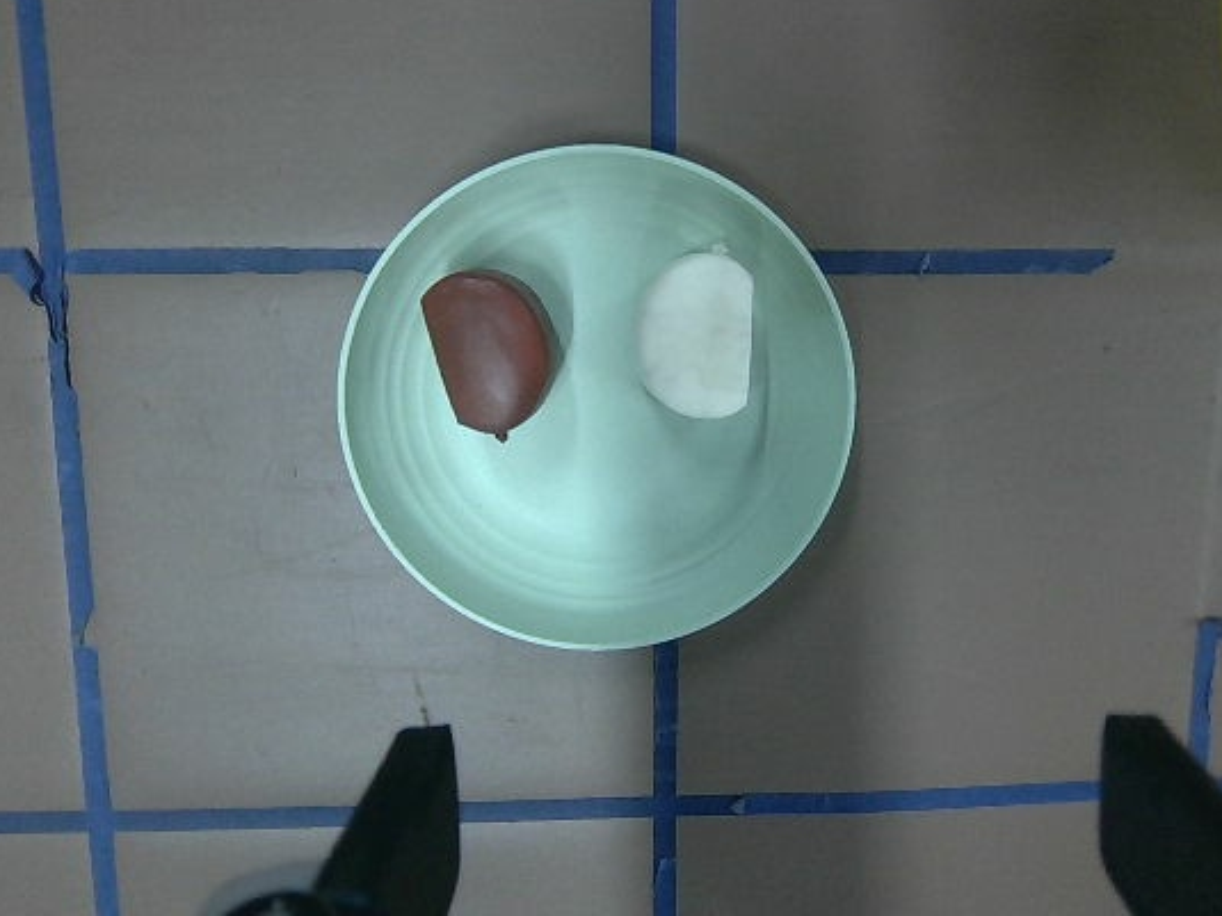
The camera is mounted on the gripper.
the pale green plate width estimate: 19.9 cm.
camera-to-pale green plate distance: 44.2 cm.
